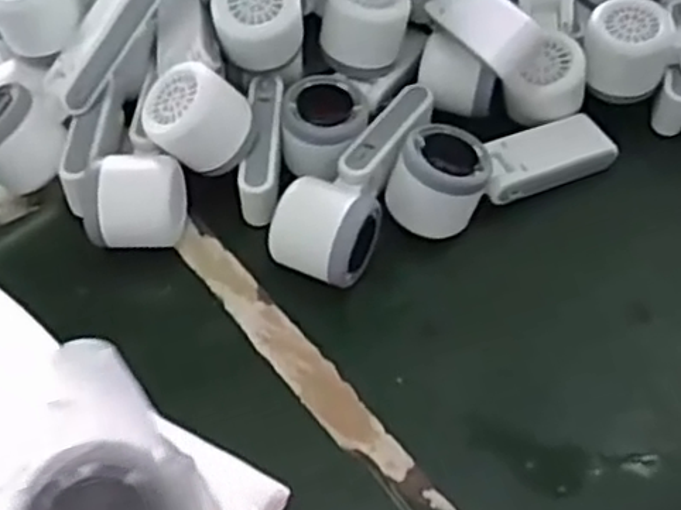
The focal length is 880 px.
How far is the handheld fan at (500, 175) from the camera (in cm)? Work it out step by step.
Edge pixels: (385, 210), (591, 118)
Actual size ≈ 14.9 cm
Size in the image = √((591 - 385)² + (210 - 118)²) = 226 px
Depth = focal length · actual size / size in the image = 880 · 14.9 / 226 = 58.0 cm
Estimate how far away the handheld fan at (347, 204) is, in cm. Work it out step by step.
Edge pixels: (413, 84), (328, 286)
Actual size ≈ 14.3 cm
Size in the image = √((413 - 328)² + (286 - 84)²) = 219 px
Depth = focal length · actual size / size in the image = 880 · 14.3 / 219 = 57.5 cm
